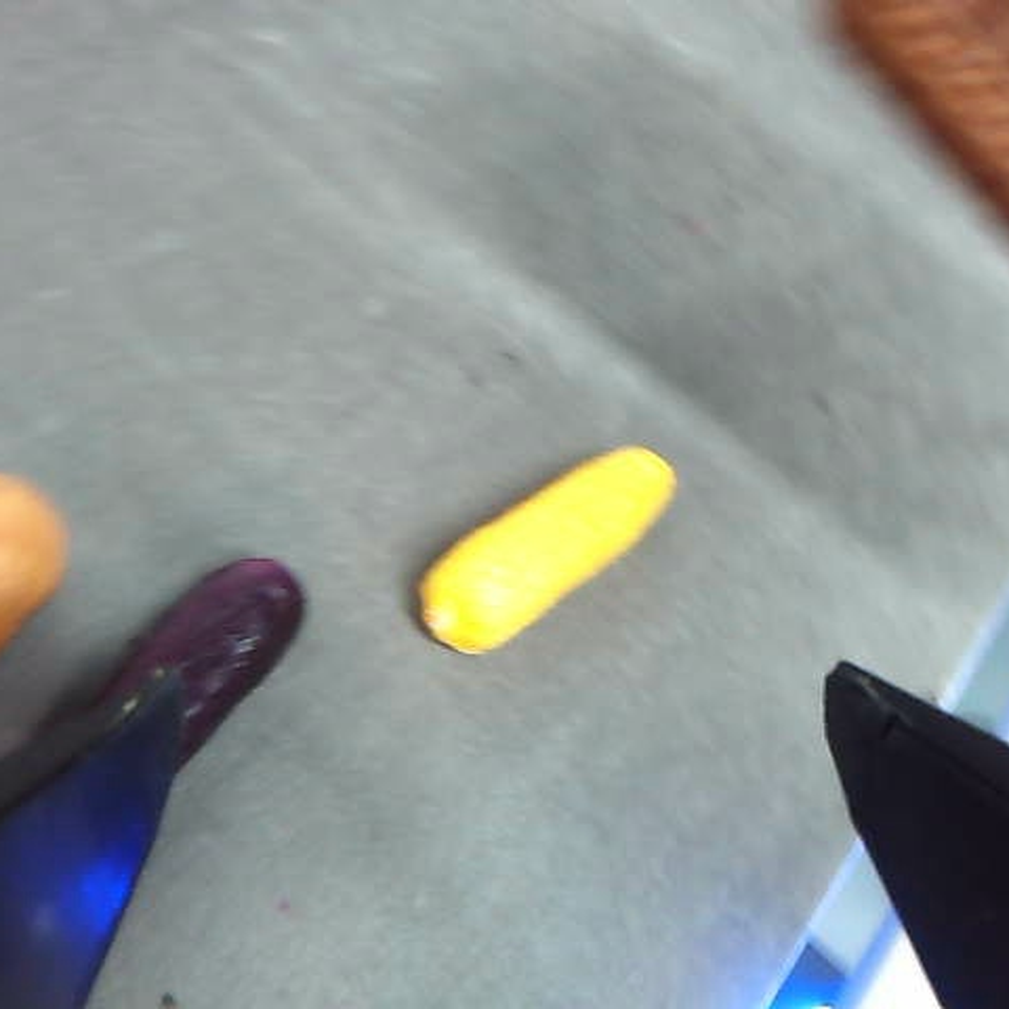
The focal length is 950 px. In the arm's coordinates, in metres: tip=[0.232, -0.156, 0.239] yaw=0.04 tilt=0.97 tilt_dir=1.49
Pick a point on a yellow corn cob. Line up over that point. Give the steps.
Yellow corn cob: pixel (503, 577)
Going straight down, the gripper lands at: (387, 969)
Gap right in the image: about 0.031 m
Gap up in the image: about 0.129 m
Image right, in the arm's axes = (cos(yaw), sin(yaw)) = (cos(0.04), sin(0.04)) = (0.999, 0.040)
Image up, in the arm's axes = (-sin(yaw), cos(yaw)) = (-0.040, 0.999)
Move = gap right * image right + gap up * image up = 0.031 * (0.999, 0.040) + 0.129 * (-0.040, 0.999) = (0.026, 0.130) m
Goal = tip + move = (0.232, -0.156) + (0.026, 0.130) = (0.258, -0.026) m
Length of the move = sqrt(0.026^2 + 0.130^2) = 0.133 m
Lined up to begin with (within 0.02 m)? 0.133 >= 0.02, so no
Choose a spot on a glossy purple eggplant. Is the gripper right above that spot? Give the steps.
Glossy purple eggplant: pixel (232, 625)
Going straight down, the gripper lands at: (387, 969)
Gap right in the image: about -0.063 m
Gap up in the image: about 0.100 m
Image right, in the arm's axes = (cos(yaw), sin(yaw)) = (cos(0.04), sin(0.04)) = (0.999, 0.040)
Image up, in the arm's axes = (-sin(yaw), cos(yaw)) = (-0.040, 0.999)
Move = gap right * image right + gap up * image up = -0.063 * (0.999, 0.040) + 0.100 * (-0.040, 0.999) = (-0.067, 0.097) m
Goal = tip + move = (0.232, -0.156) + (-0.067, 0.097) = (0.165, -0.059) m
Length of the move = sqrt((-0.067)^2 + 0.097^2) = 0.118 m
Lined up (within 0.02 m)? 0.118 >= 0.02, so no
